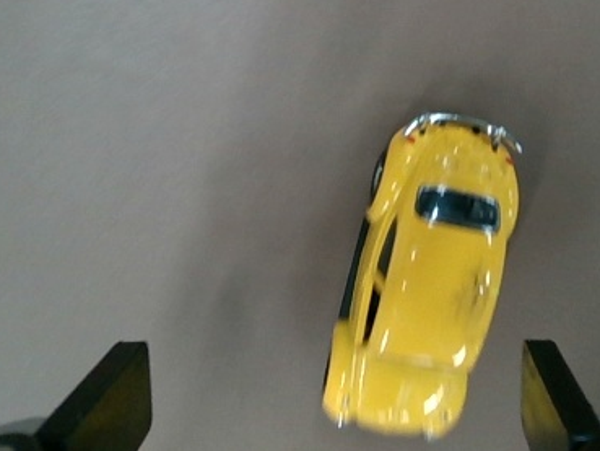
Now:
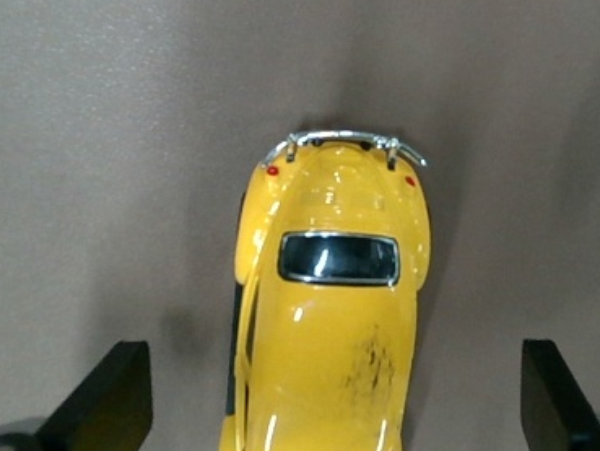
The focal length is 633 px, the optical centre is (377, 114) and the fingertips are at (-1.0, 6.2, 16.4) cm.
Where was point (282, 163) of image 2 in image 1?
[416, 134]
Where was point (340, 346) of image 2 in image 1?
[452, 269]
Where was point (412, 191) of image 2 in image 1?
[508, 168]
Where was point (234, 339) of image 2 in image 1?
[357, 263]
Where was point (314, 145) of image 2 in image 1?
[440, 125]
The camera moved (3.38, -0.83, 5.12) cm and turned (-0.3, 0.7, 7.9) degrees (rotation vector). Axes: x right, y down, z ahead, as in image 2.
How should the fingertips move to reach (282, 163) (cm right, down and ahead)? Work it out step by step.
In image 1: (416, 134)
Lens distortion: small
Without the rotation = (416, 134) rotated by (0.3, -0.7, -7.9) degrees = (410, 126)
Shift in x = 410 - 282 = 128 px
Pixels from centre = 410 - 377 = 33 px
Depth = (focal length × move right - pixels from centre × move ahead) / shift = (633 × 3.38 - 33 × 5.12) / 128 = (2139.54 - 168.96) / 128 = 1970.58 / 128 = 15.4 cm
Right of the camera = (x - centre x) × depth / focal length = (282 - 377) × 15.4 / 633 = -2.3 cm
Down from the camera = (y - centre y) × depth / focal length = (163 - 114) × 15.4 / 633 = 1.2 cm
Offset = (right, down, depth) - fingertips = (-2.3, 1.2, 15.4) - (-1.0, 6.2, 16.4) = (-1.3, -5.0, -1.0) cm
Between the fingers? no
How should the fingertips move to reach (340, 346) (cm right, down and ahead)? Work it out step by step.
In image 1: (452, 269)
Lens distortion: small
Without the rotation = (452, 269) rotated by (0.3, -0.7, -7.9) degrees = (464, 254)
Shift in x = 464 - 340 = 124 px
Pixels from centre = 464 - 377 = 87 px
Depth = (focal length × move right - pixels from centre × move ahead) / shift = (633 × 3.38 - 87 × 5.12) / 124 = (2139.54 - 445.44) / 124 = 1694.1 / 124 = 13.7 cm
Right of the camera = (x - centre x) × depth / focal length = (340 - 377) × 13.7 / 633 = -0.8 cm
Down from the camera = (y - centre y) × depth / focal length = (346 - 114) × 13.7 / 633 = 5.0 cm
Offset = (right, down, depth) - fingertips = (-0.8, 5.0, 13.7) - (-1.0, 6.2, 16.4) = (0.2, -1.2, -2.7) cm
Between the fingers? maybe
